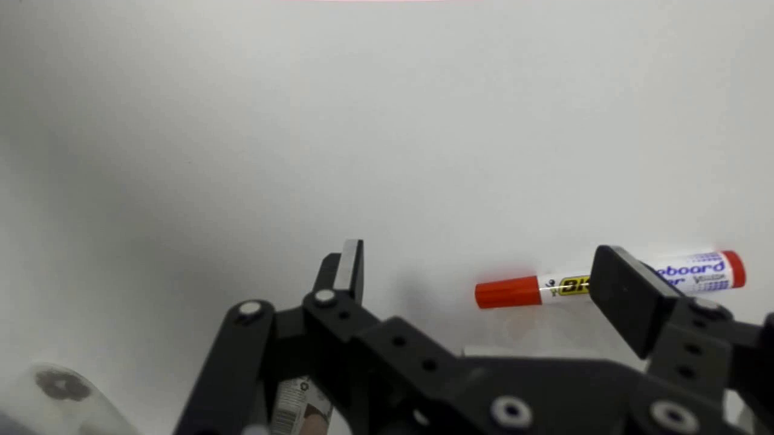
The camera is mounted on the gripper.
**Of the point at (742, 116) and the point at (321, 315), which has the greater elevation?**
the point at (321, 315)

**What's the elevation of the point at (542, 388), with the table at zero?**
14.8 cm

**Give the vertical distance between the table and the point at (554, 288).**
1.5 cm

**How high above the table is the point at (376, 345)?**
14.2 cm

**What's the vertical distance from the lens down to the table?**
19.6 cm

